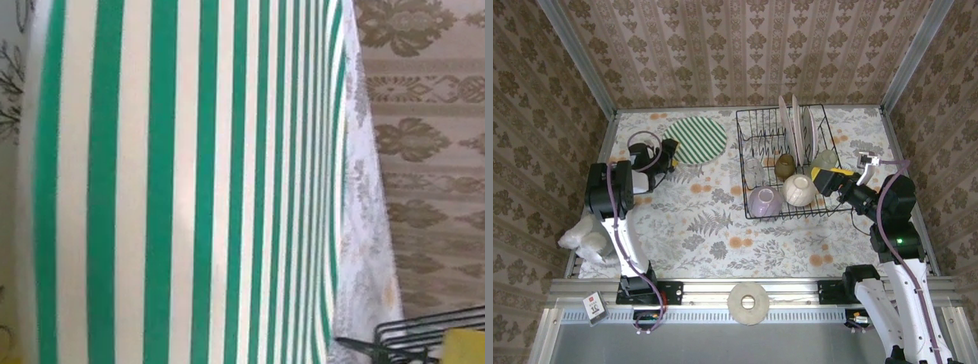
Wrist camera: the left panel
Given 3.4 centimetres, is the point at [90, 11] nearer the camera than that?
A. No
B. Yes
A
